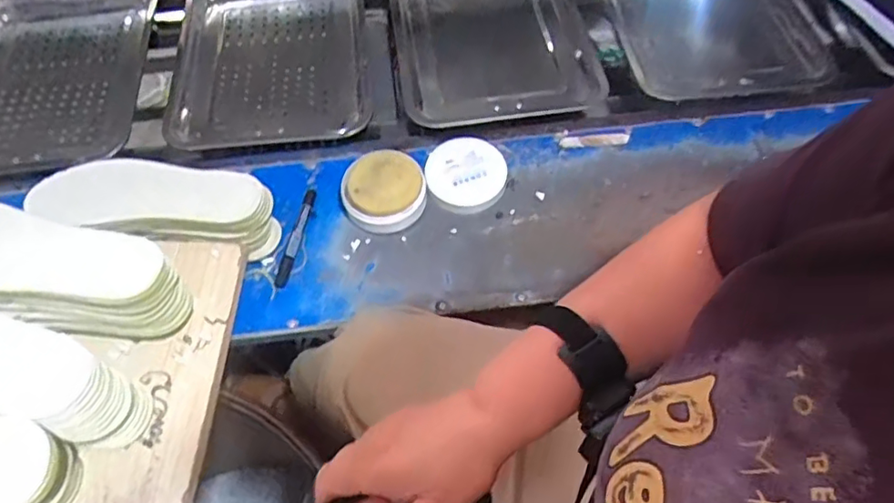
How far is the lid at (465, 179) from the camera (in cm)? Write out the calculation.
Edges: (423, 174), (508, 174)
Physical size across the line of sight ≈ 10.9 cm
Apparent size = 508 − 423 = 85 px
Focal length ≈ 580 px
Depth = focal length × physical size / apparent size = 580 × 10.9 / 85 = 74.4 cm
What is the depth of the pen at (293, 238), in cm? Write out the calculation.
Edges: (313, 188), (277, 289)
Physical size across the line of sight ≈ 13.2 cm
Apparent size = √((313 − 277)² + (289 − 188)²) = 107 px
Depth = focal length × physical size / apparent size = 580 × 13.2 / 107 = 71.6 cm
